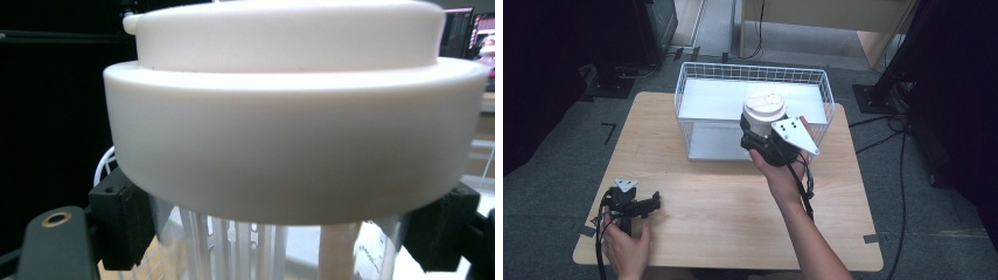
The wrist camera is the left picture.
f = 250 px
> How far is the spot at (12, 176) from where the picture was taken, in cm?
78.0 centimetres
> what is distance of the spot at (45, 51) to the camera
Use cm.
85.8 centimetres
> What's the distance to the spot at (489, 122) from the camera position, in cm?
127.1 centimetres
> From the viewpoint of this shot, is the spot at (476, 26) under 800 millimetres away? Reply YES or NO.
NO
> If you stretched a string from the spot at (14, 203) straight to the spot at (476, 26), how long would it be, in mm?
2260 millimetres
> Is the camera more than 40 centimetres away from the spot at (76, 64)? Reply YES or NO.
YES
